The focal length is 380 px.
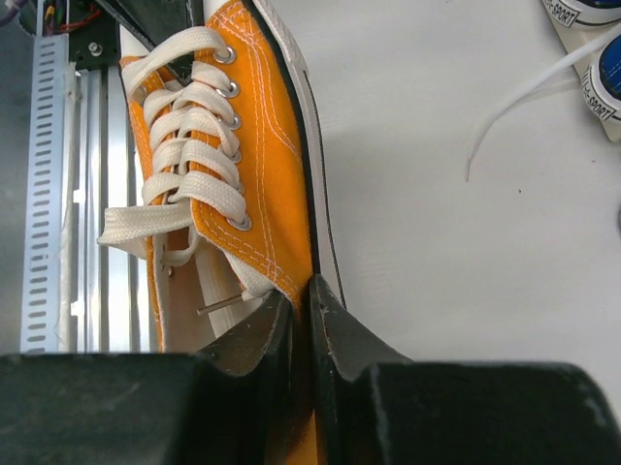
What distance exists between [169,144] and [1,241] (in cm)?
34.5

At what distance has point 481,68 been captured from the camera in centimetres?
34.2

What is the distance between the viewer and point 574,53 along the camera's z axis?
1.001ft

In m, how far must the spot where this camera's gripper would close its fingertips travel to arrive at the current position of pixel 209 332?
0.041

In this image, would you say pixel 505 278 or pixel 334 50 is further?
pixel 334 50

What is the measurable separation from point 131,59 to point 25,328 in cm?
30.6

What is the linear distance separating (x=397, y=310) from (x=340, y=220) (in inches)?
3.53

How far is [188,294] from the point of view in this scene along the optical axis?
0.146m

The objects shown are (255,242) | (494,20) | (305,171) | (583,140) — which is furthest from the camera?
(494,20)

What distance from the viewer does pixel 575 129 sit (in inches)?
12.52

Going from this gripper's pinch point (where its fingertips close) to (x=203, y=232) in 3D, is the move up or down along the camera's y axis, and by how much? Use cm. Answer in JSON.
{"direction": "up", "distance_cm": 2.1}

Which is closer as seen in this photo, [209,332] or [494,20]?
[209,332]

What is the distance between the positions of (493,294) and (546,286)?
0.135ft

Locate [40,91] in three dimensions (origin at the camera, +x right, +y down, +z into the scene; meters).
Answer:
(-0.292, -0.156, 0.407)

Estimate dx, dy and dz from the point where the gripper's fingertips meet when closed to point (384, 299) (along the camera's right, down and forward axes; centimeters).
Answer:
(6.5, 3.3, 16.3)

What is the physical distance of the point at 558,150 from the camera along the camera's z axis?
0.316 meters

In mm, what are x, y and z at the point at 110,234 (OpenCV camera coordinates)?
(-68, 0, 129)

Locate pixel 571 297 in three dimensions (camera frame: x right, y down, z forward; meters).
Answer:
(0.203, 0.048, 0.292)

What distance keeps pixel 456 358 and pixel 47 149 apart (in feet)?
1.441

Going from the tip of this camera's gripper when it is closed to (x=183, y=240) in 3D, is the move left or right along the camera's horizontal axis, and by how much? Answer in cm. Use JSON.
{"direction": "left", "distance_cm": 4.5}

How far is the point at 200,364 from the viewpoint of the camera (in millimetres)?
36

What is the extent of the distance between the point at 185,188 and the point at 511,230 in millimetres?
274

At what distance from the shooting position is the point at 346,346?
0.082 m

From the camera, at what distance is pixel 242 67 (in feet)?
0.529

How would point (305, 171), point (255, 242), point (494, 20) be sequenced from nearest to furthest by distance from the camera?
point (255, 242)
point (305, 171)
point (494, 20)

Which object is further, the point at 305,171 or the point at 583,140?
the point at 583,140

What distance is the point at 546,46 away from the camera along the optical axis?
1.105 feet
